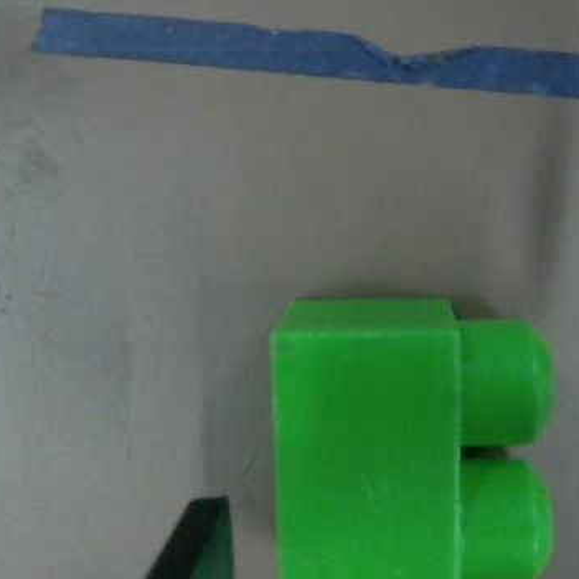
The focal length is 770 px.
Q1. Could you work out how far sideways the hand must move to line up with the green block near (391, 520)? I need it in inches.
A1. 0.6 inches left.

